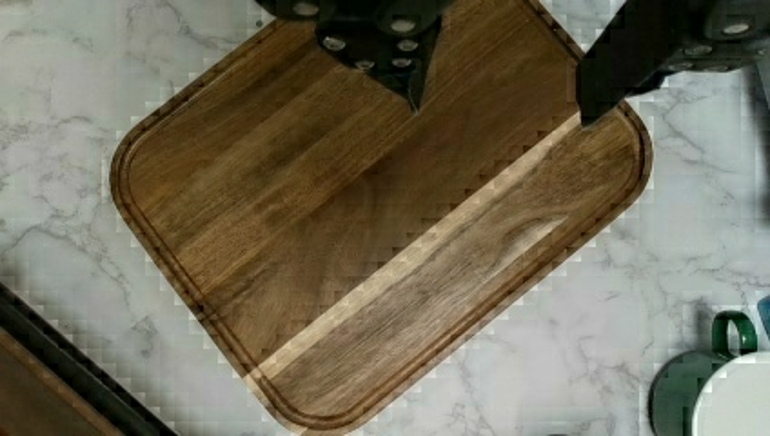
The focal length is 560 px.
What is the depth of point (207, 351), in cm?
46.8
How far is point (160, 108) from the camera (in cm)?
47.9
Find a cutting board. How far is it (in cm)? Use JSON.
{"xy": [345, 222], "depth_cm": 46.7}
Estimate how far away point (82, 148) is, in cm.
48.2
